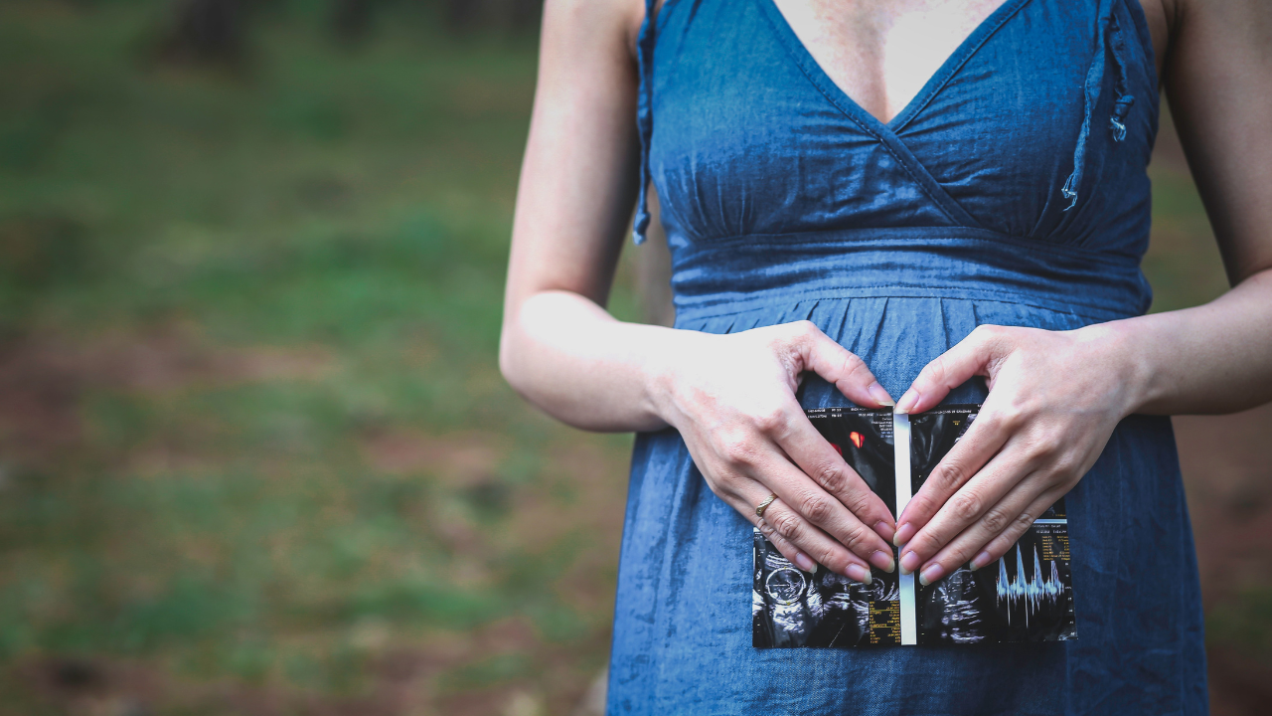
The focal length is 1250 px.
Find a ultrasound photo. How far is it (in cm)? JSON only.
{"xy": [897, 597], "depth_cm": 66.6}
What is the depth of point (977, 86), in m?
0.707
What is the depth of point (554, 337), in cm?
78.2
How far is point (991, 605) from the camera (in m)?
0.662
